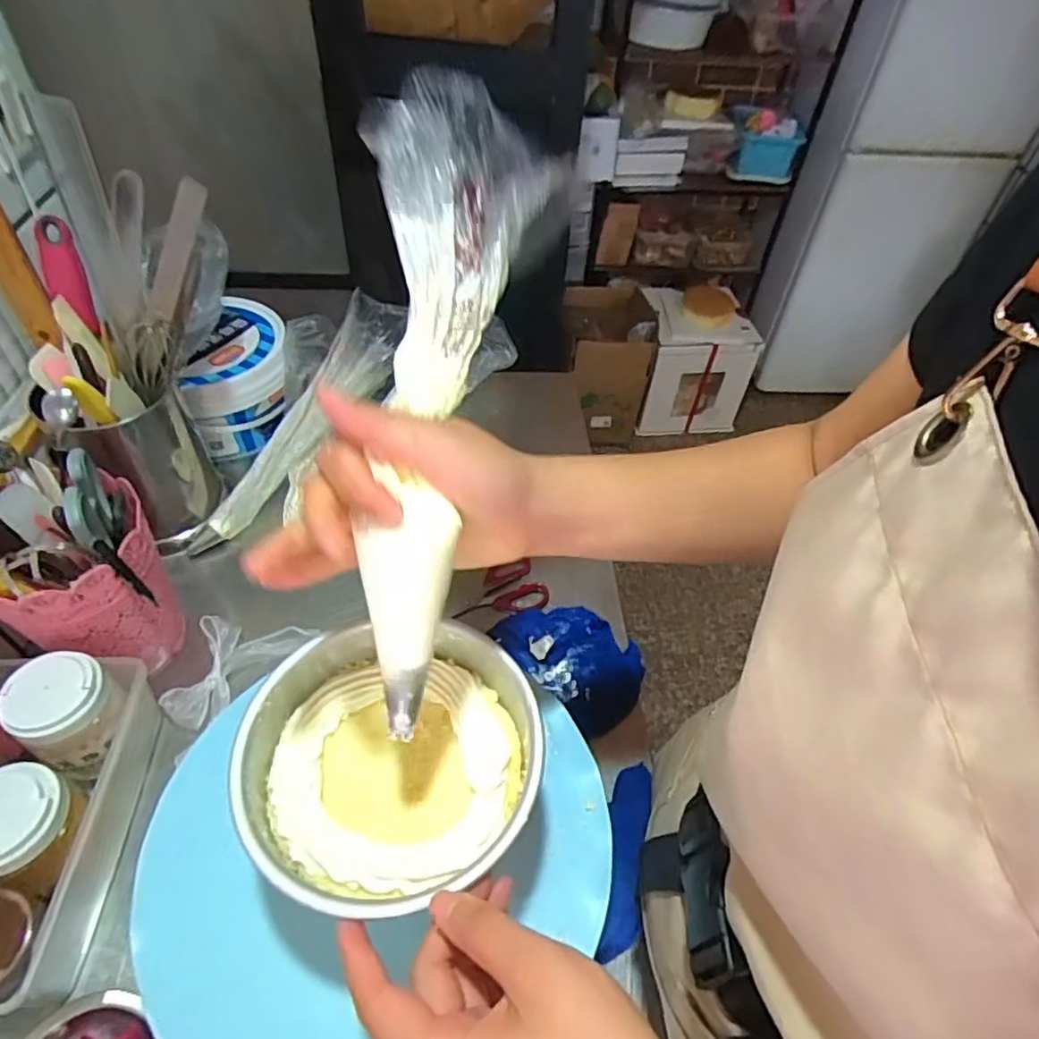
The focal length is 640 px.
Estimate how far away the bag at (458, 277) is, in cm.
32.4
